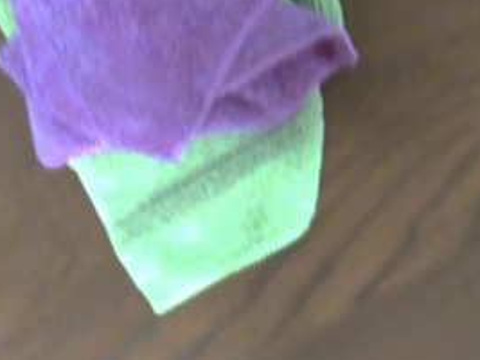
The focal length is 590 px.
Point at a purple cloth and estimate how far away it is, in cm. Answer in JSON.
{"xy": [162, 54], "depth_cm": 27.8}
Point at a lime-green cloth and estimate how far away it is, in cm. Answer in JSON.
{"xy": [202, 213], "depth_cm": 30.0}
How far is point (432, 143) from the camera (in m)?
0.319
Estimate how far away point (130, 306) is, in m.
0.303
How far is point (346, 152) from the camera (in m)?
0.318
